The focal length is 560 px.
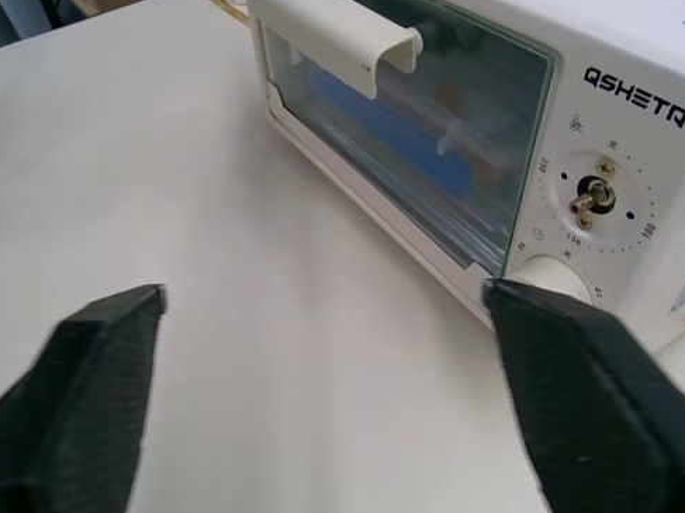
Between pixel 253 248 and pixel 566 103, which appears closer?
pixel 566 103

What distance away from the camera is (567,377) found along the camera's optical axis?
0.243 ft

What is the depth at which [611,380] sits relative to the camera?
0.067m

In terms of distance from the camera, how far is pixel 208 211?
400mm

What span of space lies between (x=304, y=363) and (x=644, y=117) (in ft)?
0.675

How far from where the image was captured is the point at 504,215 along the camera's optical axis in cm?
25.8

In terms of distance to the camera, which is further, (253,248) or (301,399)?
(253,248)

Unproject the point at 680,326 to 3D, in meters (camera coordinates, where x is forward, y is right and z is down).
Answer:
(0.265, 0.155, 0.032)

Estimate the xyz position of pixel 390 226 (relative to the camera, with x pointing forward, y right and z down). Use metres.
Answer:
(0.342, 0.029, -0.018)

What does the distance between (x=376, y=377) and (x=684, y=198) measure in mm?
176

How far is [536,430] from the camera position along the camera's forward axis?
3.22 inches

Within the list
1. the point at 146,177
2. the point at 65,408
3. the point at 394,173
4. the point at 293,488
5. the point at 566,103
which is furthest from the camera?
the point at 146,177

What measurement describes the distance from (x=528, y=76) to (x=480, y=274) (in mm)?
112

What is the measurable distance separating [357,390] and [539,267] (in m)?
0.118

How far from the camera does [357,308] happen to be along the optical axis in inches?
13.19

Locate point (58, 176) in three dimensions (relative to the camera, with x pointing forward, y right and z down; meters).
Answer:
(0.435, -0.231, -0.065)

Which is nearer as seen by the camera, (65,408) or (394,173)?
(65,408)

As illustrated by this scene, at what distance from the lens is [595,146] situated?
192 mm

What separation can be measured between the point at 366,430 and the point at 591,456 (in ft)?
0.738

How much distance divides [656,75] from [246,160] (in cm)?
31.9

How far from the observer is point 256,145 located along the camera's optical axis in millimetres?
448

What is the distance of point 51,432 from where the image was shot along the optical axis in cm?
5.8

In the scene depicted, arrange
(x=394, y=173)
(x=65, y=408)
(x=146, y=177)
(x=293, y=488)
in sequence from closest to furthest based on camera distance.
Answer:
(x=65, y=408)
(x=293, y=488)
(x=394, y=173)
(x=146, y=177)
